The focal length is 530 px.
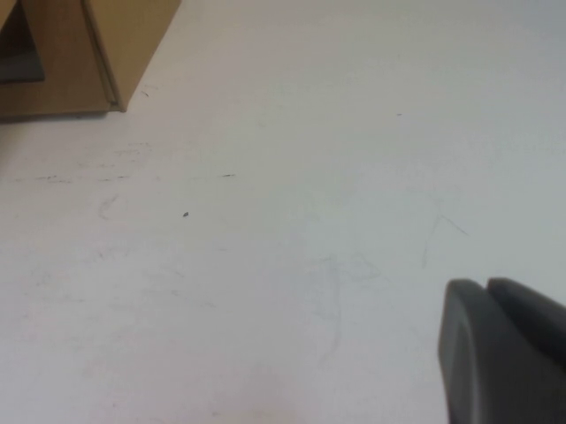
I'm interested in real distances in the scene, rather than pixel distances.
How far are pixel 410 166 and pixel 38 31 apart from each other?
1.011ft

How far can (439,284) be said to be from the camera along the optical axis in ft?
0.963

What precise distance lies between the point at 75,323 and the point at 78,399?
0.049 meters

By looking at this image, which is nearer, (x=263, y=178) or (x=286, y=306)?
(x=286, y=306)

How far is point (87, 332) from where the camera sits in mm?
290

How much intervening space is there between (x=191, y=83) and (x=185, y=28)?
0.460 feet

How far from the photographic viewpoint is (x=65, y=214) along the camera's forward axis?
0.371m

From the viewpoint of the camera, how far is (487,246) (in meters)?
0.312

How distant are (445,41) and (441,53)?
2.6 centimetres

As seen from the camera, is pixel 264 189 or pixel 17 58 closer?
pixel 264 189

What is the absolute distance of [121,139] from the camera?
0.440 meters

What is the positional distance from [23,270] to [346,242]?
199 millimetres

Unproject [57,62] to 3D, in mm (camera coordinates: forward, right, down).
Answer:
(441, -178, -133)

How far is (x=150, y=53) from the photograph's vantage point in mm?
549

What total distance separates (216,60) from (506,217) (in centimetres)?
33.2

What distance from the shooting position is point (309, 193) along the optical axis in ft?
1.196

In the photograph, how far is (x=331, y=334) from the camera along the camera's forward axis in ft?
0.901

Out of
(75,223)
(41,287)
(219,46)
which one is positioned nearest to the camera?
(41,287)

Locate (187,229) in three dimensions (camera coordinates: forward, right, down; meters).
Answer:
(0.347, -0.057, 0.004)

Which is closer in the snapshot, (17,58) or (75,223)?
(75,223)

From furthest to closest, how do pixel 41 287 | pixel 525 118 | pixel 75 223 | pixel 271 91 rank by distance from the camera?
pixel 271 91 → pixel 525 118 → pixel 75 223 → pixel 41 287

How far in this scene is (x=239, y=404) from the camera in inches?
9.83

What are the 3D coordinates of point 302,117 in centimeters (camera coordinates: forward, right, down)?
(44.3, 2.2, -8.9)
